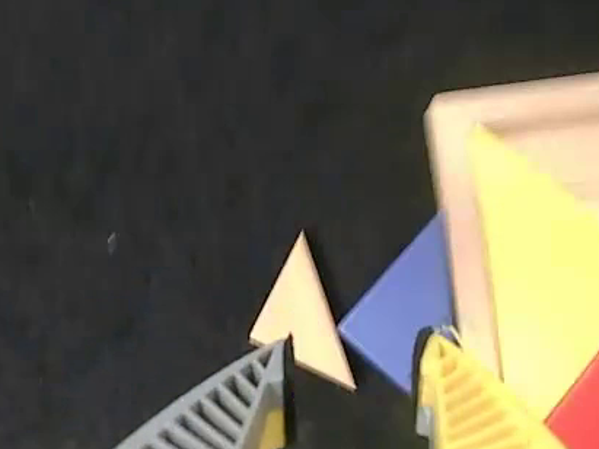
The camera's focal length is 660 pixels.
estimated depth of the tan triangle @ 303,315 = 19.8 centimeters.
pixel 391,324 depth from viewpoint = 19.3 centimeters.
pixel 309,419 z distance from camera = 19.9 centimeters.
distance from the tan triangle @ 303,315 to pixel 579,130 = 9.9 centimeters.
